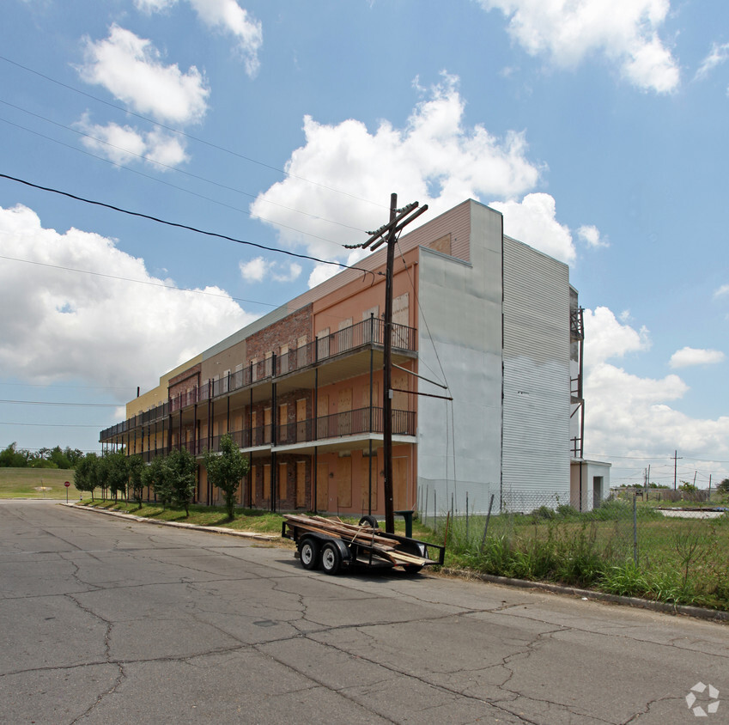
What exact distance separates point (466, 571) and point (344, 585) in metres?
2.95

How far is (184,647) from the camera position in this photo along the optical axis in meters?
6.29

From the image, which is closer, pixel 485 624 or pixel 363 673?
pixel 363 673

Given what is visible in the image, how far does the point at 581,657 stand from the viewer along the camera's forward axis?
6438 mm

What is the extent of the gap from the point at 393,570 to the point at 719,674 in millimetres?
7578

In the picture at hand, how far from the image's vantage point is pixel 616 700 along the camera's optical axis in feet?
16.8

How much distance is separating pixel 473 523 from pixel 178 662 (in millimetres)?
9339

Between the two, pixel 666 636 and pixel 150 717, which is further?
pixel 666 636

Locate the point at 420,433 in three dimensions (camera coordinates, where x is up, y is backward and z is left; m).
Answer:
(-2.53, -22.86, -1.99)

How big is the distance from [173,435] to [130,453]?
14.1 metres

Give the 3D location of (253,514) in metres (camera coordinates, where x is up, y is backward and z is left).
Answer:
(-6.30, -26.48, 4.58)

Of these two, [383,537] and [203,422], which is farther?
[203,422]

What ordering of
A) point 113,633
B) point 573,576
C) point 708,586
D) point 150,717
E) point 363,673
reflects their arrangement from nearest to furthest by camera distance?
point 150,717 < point 363,673 < point 113,633 < point 708,586 < point 573,576

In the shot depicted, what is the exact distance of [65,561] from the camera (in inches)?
498

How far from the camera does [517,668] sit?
19.5 ft

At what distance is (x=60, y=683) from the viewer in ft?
17.0

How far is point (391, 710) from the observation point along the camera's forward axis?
15.4 feet

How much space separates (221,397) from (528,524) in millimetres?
23355

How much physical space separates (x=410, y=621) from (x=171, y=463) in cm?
2434

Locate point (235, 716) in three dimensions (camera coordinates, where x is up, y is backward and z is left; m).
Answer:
(-2.48, -4.48, 0.90)

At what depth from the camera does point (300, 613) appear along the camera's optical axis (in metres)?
8.11

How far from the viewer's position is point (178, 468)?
2995 centimetres

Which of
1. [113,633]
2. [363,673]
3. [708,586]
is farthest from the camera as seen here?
[708,586]
